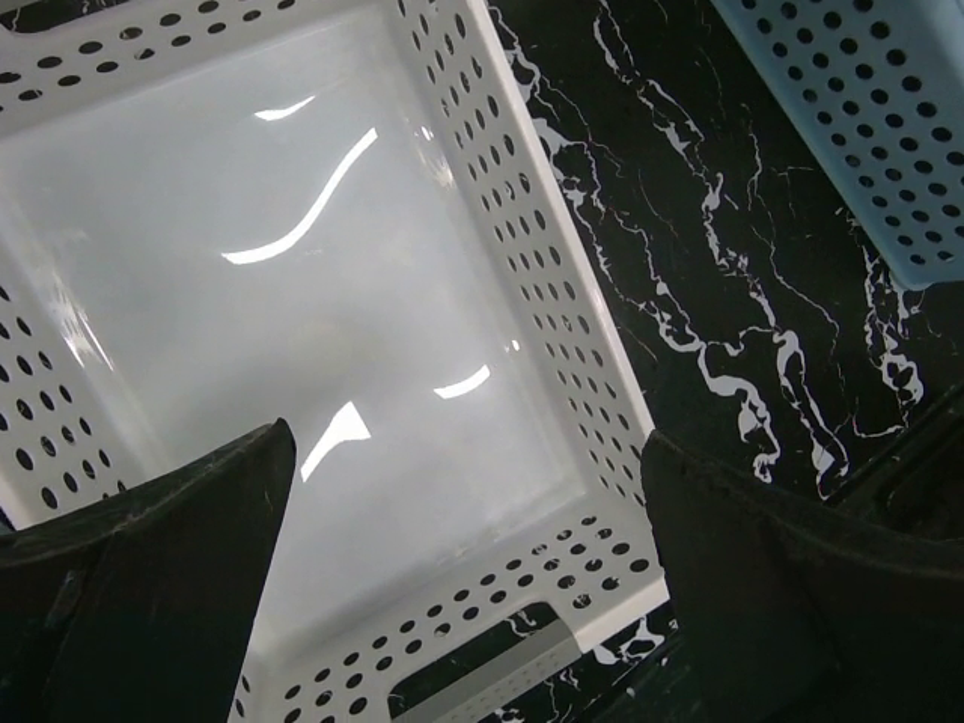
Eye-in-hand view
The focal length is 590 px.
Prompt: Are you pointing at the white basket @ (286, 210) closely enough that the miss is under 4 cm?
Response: No.

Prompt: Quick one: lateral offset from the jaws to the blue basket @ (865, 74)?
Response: Right by 18.8 cm.

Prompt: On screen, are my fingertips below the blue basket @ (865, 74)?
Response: Yes.

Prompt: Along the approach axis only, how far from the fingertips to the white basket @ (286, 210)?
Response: 14.3 cm.

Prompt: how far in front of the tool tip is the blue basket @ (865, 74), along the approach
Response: 20.4 cm.

